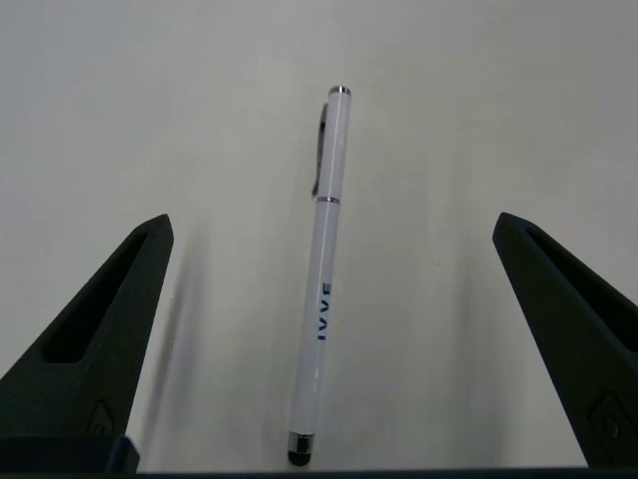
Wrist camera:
What is the direct line distance between the pen at pixel x=322, y=279 and the spot at x=203, y=144?
(A) 3.6 cm
(B) 7.4 cm
(B)
distance camera the pen at pixel x=322, y=279
(A) 16.5 cm
(B) 9.5 cm
(A)
Give me the depth of the spot at x=203, y=144.
(A) 10.8 cm
(B) 17.5 cm
(B)
From the spot at x=219, y=168, how far is the spot at x=349, y=112?
(A) 13.0 cm
(B) 5.9 cm
(C) 62.3 cm
(D) 28.4 cm
(B)
How far does the camera sit from the spot at x=426, y=56?
(A) 10.1 cm
(B) 19.1 cm
(C) 5.3 cm
(D) 36.3 cm
(B)
Estimate the distance that separates the spot at x=612, y=427 and the spot at x=240, y=388.
(A) 2.5 cm
(B) 5.4 cm
(C) 24.5 cm
(D) 11.5 cm
(D)
Depth estimate for the spot at x=349, y=112, please.
(A) 18.1 cm
(B) 27.4 cm
(A)
Answer this for the image: the spot at x=612, y=427 closer to the camera than the spot at x=240, y=388?
(A) Yes
(B) No
(A)
